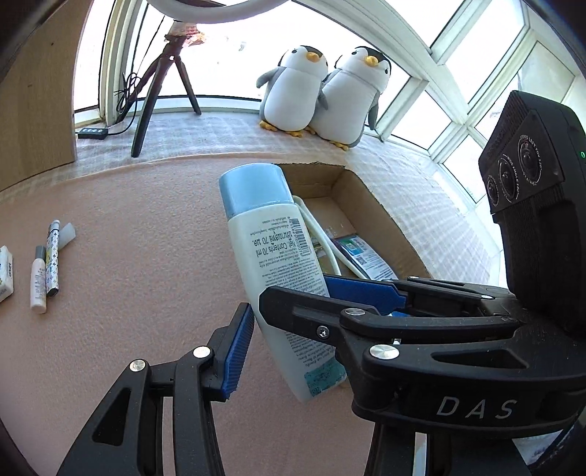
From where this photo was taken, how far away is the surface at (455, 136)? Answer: Roughly 40.9 in from the viewpoint.
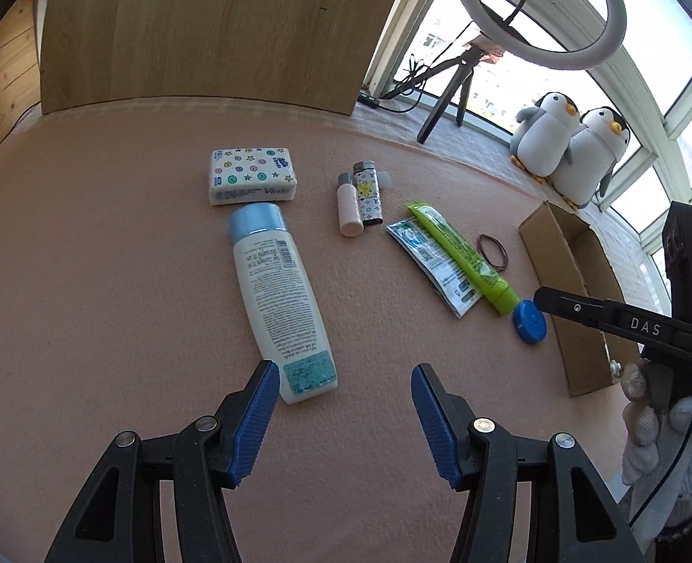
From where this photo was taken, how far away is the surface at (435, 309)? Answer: Roughly 9.8 in from the viewpoint.
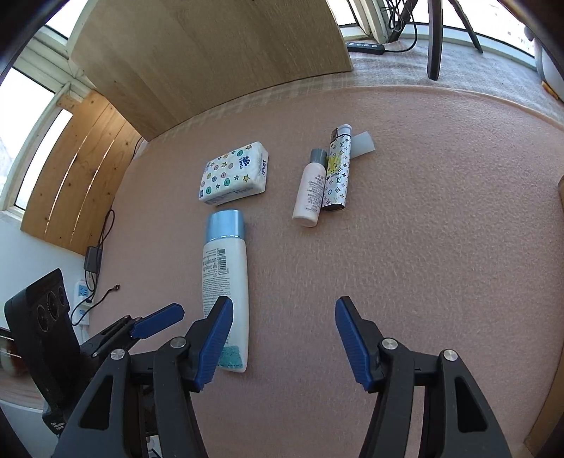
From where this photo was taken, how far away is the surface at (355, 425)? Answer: Roughly 4.5 in from the viewpoint.
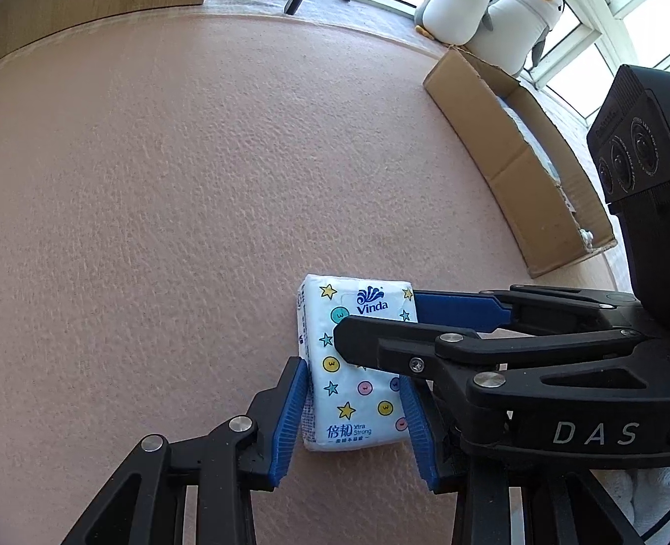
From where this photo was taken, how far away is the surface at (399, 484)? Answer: Roughly 5.1 in from the viewpoint.
